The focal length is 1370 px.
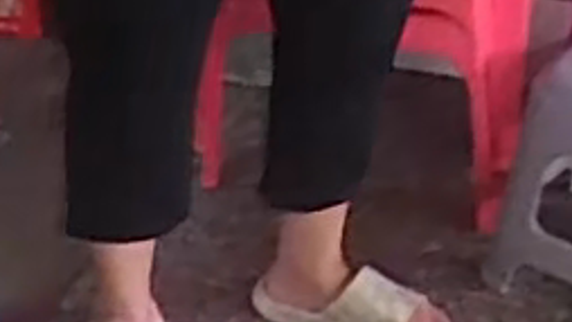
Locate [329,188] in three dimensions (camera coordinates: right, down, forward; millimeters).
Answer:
(52, 32, 1633)

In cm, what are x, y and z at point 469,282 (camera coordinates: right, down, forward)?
(24.3, 16.2, 182.8)

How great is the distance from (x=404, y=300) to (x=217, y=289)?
275mm

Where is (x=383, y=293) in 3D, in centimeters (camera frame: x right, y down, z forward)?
(12.3, 16.7, 172.7)

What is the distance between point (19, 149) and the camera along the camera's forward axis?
2.112m

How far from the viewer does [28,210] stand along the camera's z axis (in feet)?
6.437

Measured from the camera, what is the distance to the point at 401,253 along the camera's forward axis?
6.727ft

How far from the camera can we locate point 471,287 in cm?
182.0

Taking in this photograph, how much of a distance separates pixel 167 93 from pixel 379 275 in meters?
0.393

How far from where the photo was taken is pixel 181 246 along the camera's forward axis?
193.0 centimetres

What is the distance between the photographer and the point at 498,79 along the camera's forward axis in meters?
1.866

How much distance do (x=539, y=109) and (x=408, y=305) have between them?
291 millimetres

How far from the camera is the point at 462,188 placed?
206.3 centimetres

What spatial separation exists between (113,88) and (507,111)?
630mm

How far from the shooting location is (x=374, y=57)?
1589 millimetres

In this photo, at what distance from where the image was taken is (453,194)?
81.27 inches
